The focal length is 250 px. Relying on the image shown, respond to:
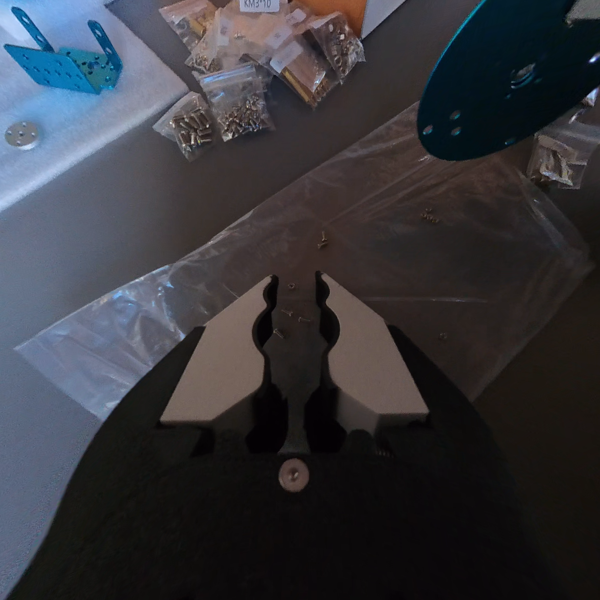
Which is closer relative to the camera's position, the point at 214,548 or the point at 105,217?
the point at 214,548

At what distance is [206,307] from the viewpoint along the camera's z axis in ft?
0.503

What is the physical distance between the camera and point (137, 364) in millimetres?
144

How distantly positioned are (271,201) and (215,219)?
0.040m

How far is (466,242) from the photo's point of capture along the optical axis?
0.171 metres

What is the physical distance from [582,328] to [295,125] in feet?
0.776

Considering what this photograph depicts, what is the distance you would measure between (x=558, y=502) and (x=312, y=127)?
0.277m

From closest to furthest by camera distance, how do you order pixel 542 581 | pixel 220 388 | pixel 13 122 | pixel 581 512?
pixel 542 581 < pixel 220 388 < pixel 581 512 < pixel 13 122

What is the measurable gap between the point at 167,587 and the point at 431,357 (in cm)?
15.2

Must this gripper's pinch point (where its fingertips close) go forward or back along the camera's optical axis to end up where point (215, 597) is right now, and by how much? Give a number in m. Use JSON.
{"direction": "back", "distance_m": 0.116}

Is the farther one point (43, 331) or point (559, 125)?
point (559, 125)

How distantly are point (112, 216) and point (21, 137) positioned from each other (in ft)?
0.261

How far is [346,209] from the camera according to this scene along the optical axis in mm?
173

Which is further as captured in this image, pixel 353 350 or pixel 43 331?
pixel 43 331

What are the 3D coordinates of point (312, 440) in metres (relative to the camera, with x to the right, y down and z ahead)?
(0.007, 0.077, 0.139)

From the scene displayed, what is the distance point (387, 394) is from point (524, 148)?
0.772 ft

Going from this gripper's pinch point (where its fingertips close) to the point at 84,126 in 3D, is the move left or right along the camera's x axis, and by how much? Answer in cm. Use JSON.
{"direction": "left", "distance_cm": 15.0}

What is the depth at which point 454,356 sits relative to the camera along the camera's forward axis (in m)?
0.153

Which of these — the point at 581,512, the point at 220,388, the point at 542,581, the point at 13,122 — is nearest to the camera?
the point at 542,581

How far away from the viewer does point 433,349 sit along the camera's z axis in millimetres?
153

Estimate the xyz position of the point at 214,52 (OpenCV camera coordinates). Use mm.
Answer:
(-61, -178, 181)

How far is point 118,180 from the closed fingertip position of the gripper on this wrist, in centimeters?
14.2

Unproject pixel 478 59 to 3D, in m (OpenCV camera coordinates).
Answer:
(0.066, -0.089, 0.093)

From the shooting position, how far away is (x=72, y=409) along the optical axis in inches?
5.41

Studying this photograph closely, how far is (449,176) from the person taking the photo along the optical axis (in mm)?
182

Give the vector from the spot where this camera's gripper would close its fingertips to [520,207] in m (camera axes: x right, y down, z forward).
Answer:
(0.156, -0.051, 0.026)

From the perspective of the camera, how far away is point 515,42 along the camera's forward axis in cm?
9.0
